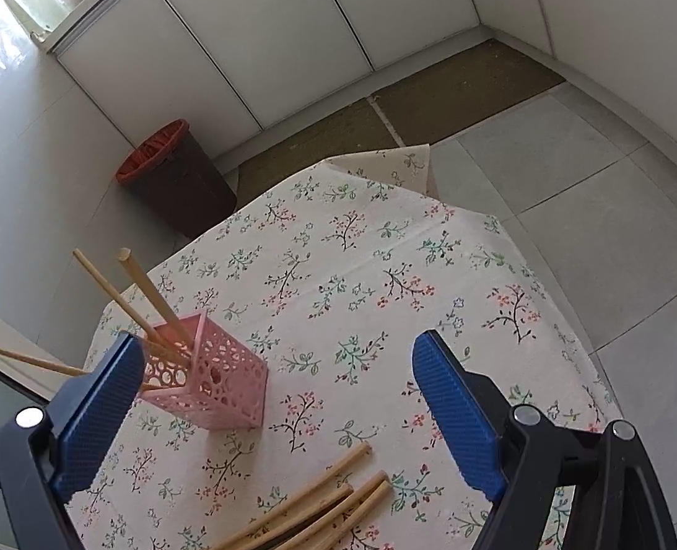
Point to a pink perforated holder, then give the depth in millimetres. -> (208, 377), 279 millimeters
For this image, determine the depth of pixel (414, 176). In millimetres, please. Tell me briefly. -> 534 millimeters.
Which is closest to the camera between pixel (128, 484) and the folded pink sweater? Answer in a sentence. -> I can't tell, because I don't see any folded pink sweater.
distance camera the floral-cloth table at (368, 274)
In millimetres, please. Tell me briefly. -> About 378 millimeters from the camera.
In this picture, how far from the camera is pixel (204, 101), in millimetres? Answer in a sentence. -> It's roughly 1025 millimeters from the lens.
